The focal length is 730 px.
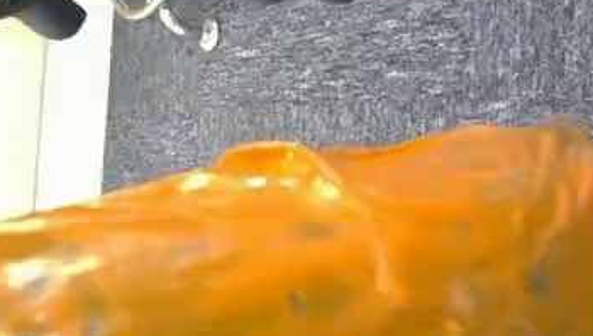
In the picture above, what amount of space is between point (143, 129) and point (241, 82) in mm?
215

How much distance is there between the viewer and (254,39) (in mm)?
757

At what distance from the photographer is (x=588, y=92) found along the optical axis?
0.493 m

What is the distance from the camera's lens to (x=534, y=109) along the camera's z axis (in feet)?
1.709

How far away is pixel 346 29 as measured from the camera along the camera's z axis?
65.8 centimetres

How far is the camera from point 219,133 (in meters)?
0.807

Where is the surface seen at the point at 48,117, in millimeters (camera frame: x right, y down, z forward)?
(-353, -71, 993)

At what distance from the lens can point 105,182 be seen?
1.017 meters

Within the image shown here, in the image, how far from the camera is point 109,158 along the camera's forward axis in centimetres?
101.0

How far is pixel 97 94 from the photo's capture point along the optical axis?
1040mm

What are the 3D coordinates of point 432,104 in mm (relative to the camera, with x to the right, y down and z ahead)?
(102, -49, 586)

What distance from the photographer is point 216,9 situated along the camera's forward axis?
2.656 feet

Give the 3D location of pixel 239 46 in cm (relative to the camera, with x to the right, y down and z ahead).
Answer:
(-6.3, -12.9, 77.7)
